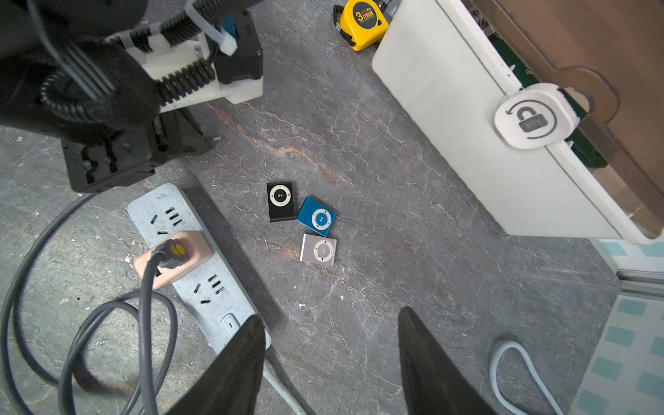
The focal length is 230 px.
**left/right distance from the fingertips to the power strip at <218, 301>
Measure in cm. Just the number. Use signs: + is right.**
-10.2

**Would you need to slide right to line up with the yellow tape measure? Yes or no?**
yes

**In the eye-in-hand camera, how far vertically is the yellow tape measure from the gripper's approach line, in cm? Just the number. Use signs: + is down.**
-14.4

**How far in front of the end effector tip, along its axis, is the power strip at <218, 301>, in cm? Just the number.**
9.0

**How far must the jaws travel forward to reach the level of the yellow tape measure, in cm? Just the number.**
30.2

